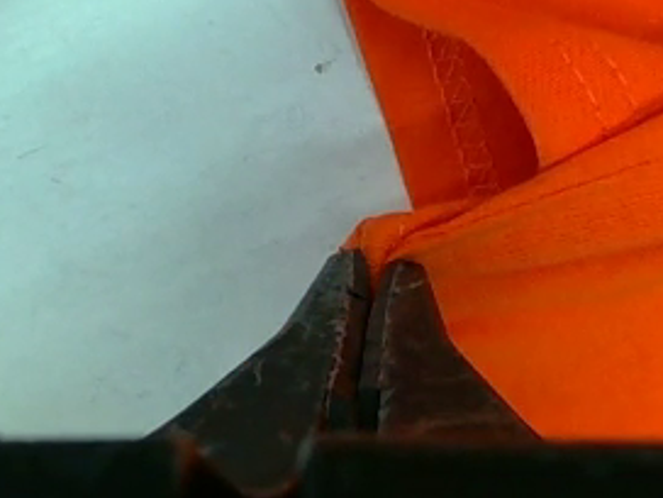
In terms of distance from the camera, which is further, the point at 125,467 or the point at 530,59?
the point at 530,59

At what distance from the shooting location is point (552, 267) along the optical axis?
15.9 centimetres

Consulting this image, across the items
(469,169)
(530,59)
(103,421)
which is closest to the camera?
(530,59)

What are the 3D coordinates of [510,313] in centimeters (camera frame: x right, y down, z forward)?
(3.2, 1.1, 16.7)

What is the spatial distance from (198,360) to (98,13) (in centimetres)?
6.9

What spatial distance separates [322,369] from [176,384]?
103 mm

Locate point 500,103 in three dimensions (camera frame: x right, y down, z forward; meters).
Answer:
(0.030, -0.026, 0.166)

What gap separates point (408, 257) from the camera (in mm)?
152

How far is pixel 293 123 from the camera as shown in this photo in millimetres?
175

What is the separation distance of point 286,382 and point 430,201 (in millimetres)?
82

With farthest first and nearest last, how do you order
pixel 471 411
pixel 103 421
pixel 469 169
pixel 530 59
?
pixel 103 421 > pixel 469 169 > pixel 530 59 > pixel 471 411

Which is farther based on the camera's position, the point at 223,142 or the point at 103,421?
the point at 103,421

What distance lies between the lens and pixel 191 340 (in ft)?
0.634

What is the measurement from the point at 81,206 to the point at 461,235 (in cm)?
7.8

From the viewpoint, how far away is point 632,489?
3.4cm

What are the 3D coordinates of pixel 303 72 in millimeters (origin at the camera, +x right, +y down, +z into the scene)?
(-5, -32, 172)

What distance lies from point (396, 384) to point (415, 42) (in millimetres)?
85

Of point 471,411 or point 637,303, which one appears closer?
point 471,411

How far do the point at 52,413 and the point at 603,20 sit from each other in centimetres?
13.4

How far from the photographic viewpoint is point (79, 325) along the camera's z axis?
19.6 cm

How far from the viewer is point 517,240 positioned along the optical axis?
0.151 meters

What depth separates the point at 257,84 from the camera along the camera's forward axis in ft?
0.570

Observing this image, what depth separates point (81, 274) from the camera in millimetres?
192
